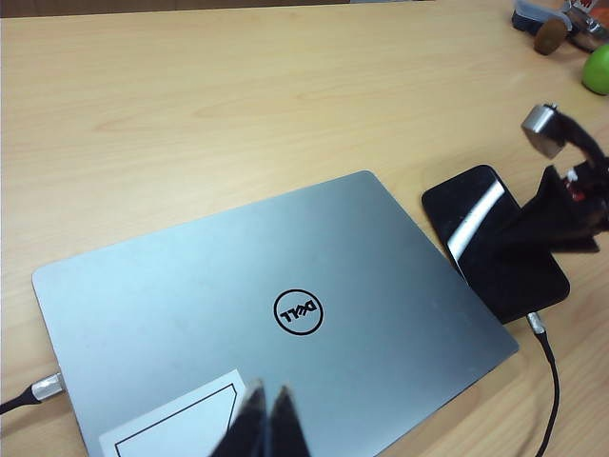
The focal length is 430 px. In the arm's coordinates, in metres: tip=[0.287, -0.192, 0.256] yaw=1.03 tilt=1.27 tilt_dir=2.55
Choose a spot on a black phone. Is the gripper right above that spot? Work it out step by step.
Black phone: at (490, 243)
Spot straight below the gripper: below the picture
Gap right in the picture: about 0.227 m
Gap up in the picture: about 0.258 m
Picture right, in the arm's axes = (cos(yaw), sin(yaw)) = (cos(1.03), sin(1.03)) = (0.515, 0.857)
Picture up, in the arm's axes = (-sin(yaw), cos(yaw)) = (-0.857, 0.515)
Move = gap right * picture right + gap up * picture up = 0.227 * (0.515, 0.857) + 0.258 * (-0.857, 0.515) = (-0.104, 0.327) m
Target = tip + move = (0.287, -0.192) + (-0.104, 0.327) = (0.183, 0.135) m
Length of the move = sqrt((-0.104)^2 + 0.327^2) = 0.343 m
Lined up (within 0.02 m)? 0.343 >= 0.02, so no
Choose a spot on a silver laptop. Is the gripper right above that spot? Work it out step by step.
Silver laptop: at (286, 305)
Spot straight below the gripper: below the picture
Gap right in the picture: about 0.025 m
Gap up in the picture: about 0.155 m
Picture right, in the arm's axes = (cos(yaw), sin(yaw)) = (cos(1.03), sin(1.03)) = (0.515, 0.857)
Picture up, in the arm's axes = (-sin(yaw), cos(yaw)) = (-0.857, 0.515)
Move = gap right * picture right + gap up * picture up = 0.025 * (0.515, 0.857) + 0.155 * (-0.857, 0.515) = (-0.120, 0.101) m
Target = tip + move = (0.287, -0.192) + (-0.120, 0.101) = (0.167, -0.091) m
Length of the move = sqrt((-0.120)^2 + 0.101^2) = 0.157 m
Lined up (within 0.02 m)? 0.157 >= 0.02, so no
